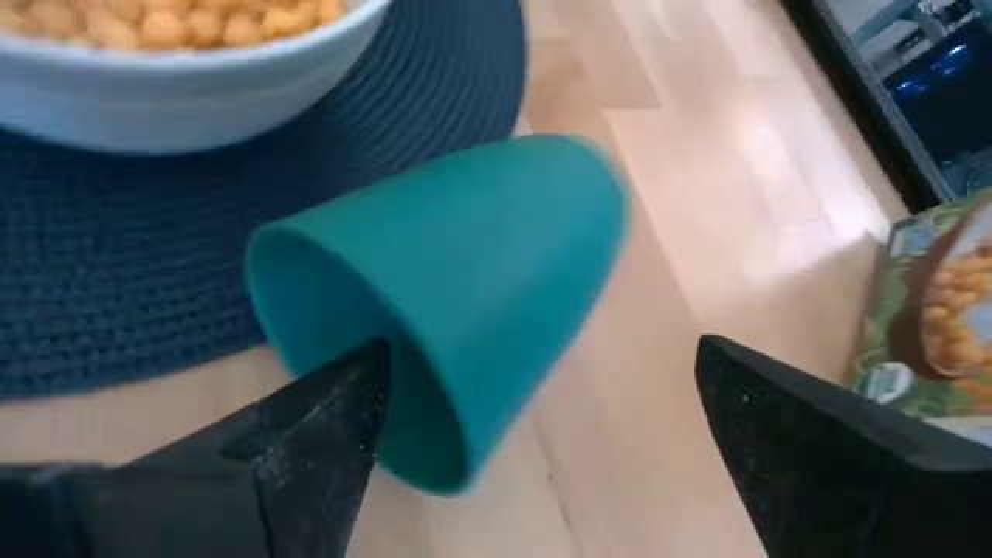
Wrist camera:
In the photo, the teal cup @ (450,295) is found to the left of the gripper.
